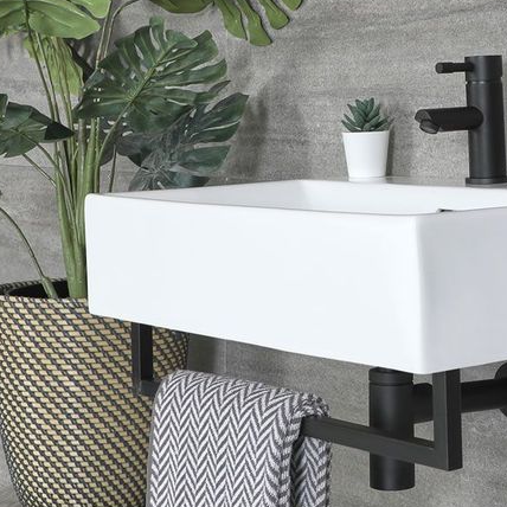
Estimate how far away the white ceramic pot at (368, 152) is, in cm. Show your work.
Endpoints: (365, 131), (365, 181)
True span ≈ 7.0 cm
Span in pixels = 181 - 131 = 50 px
Focal length ≈ 1200 px
Distance from the camera = focal length * true span / span in pixels = 1200 * 7.0 / 50 = 168.0 cm
